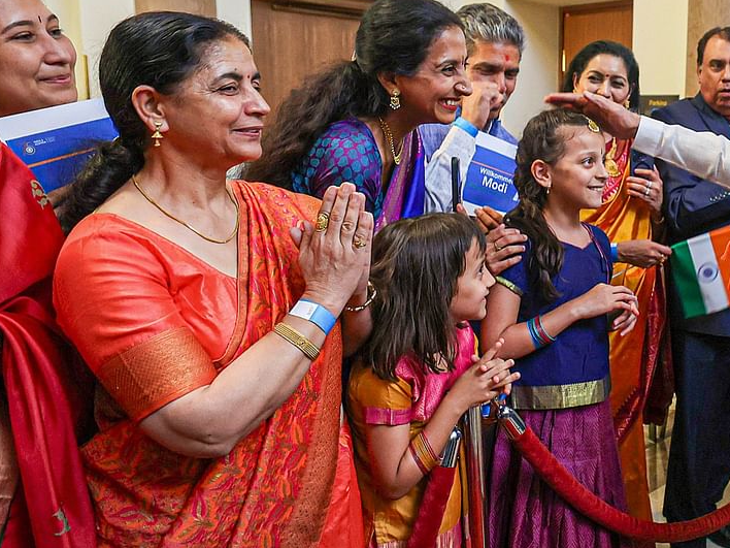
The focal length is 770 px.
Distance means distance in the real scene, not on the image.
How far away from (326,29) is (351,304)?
4.59 meters

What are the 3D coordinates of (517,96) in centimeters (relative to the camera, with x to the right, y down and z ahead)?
(130, -151, 645)

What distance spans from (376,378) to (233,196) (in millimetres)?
463

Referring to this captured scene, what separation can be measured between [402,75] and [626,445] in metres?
1.33

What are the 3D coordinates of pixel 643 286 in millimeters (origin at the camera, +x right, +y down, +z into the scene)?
(913, 41, 2447)

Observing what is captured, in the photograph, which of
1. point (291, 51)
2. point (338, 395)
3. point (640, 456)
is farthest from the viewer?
point (291, 51)

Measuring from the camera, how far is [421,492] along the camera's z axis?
5.35ft

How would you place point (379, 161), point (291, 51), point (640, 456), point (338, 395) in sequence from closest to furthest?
point (338, 395), point (379, 161), point (640, 456), point (291, 51)

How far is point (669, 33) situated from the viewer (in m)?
5.39

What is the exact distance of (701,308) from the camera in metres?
2.10

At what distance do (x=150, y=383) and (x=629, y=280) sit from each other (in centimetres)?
181

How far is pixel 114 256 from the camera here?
1.14 meters

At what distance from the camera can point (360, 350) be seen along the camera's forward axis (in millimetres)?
1619

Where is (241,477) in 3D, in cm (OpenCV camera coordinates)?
(-19, 32, 124)

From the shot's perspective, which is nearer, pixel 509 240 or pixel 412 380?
pixel 412 380

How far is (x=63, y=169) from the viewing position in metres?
1.55

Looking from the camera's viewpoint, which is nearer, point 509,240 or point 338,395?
point 338,395

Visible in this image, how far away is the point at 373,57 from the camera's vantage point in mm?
1771

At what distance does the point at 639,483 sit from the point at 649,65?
13.5ft

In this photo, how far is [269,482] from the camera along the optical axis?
126 centimetres

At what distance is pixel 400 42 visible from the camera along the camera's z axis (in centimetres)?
173

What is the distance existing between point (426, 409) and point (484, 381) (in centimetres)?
14

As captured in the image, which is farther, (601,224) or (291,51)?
(291,51)
